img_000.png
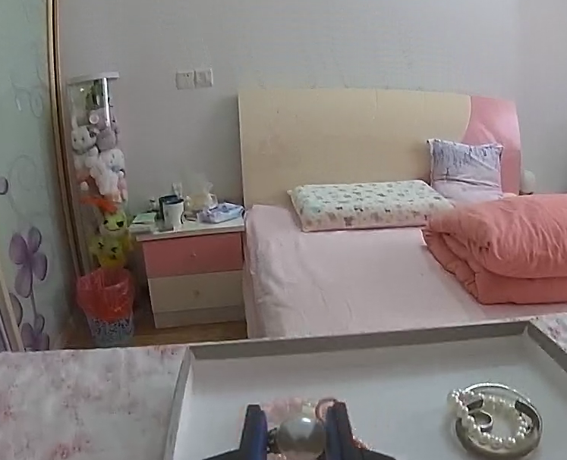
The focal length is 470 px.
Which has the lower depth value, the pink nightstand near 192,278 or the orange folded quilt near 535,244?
The orange folded quilt.

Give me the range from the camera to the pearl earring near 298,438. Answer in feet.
0.4 feet.

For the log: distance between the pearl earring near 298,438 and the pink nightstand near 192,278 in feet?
6.3 feet.

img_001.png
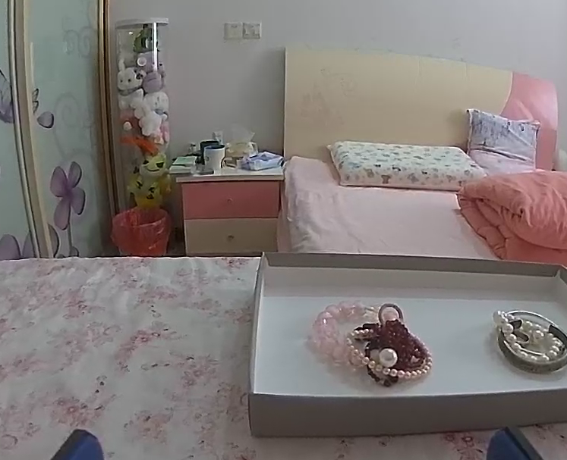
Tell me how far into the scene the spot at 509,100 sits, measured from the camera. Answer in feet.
7.2 feet.

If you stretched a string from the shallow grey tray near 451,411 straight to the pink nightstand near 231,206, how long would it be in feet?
6.0 feet.

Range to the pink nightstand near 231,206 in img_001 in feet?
6.7 feet.

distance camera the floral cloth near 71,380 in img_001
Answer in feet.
1.0 feet.

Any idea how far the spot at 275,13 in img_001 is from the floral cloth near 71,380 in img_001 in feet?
7.0 feet.

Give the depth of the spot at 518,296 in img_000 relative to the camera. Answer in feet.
3.8 feet.

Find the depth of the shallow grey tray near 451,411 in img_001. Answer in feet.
0.8 feet.

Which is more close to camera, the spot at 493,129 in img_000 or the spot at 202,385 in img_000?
The spot at 202,385 in img_000.

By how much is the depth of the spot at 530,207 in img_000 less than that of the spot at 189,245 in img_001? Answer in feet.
2.7 feet.

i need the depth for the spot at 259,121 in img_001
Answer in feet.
7.5 feet.

